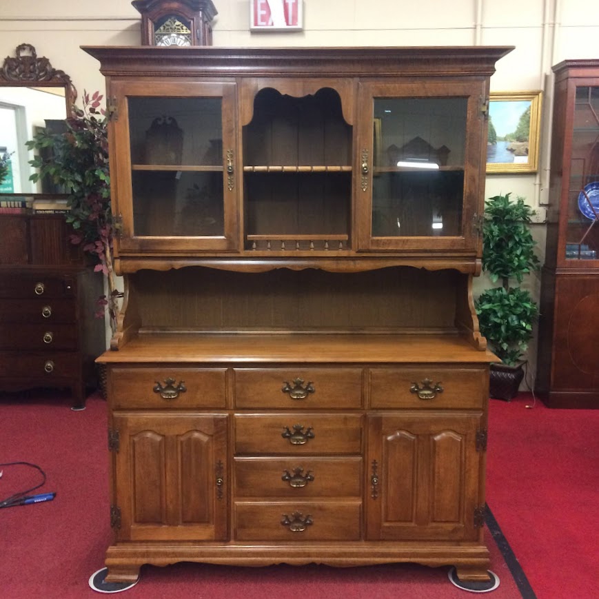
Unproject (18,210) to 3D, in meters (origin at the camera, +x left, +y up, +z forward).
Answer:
(1.82, 0.58, 3.76)

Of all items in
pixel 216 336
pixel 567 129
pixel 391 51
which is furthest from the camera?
pixel 567 129

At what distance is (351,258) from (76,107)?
96.8 inches

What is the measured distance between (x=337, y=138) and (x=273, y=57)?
16.8 inches

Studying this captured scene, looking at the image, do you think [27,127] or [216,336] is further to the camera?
[27,127]

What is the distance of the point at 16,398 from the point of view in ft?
12.8

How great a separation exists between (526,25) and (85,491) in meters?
3.66

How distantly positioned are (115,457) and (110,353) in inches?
14.3

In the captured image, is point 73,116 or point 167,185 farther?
point 73,116

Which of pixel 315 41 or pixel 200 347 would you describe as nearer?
pixel 200 347

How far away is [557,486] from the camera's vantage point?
274 centimetres

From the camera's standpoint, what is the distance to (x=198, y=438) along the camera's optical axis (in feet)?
6.61

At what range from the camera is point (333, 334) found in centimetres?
234

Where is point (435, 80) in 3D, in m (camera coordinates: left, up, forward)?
(-0.47, 0.75, 2.00)

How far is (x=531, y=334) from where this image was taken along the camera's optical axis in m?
3.82

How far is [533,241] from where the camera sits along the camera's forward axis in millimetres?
3770

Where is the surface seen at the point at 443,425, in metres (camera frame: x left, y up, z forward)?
(-0.50, -0.44, 2.01)

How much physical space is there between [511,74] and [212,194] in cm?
252

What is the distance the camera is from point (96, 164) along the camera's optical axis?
3.48 metres

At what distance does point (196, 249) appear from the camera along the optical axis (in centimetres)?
208

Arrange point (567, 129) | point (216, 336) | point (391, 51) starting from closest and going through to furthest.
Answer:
point (391, 51) < point (216, 336) < point (567, 129)

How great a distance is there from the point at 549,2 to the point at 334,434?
3122 mm

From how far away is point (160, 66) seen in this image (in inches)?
78.4
